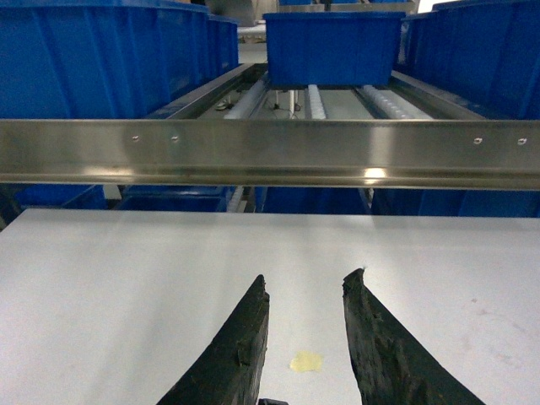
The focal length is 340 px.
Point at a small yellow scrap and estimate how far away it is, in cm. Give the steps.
Pixel: (305, 362)
Edge pixels: (291, 361), (322, 361)
Apparent size = 322 - 291 = 31 px
Physical size ≈ 3.3 cm
Depth = focal length × physical size / apparent size = 340 × 3.3 / 31 = 36.2 cm
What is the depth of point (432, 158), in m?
0.467
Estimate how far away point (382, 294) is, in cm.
44.0
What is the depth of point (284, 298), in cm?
43.7
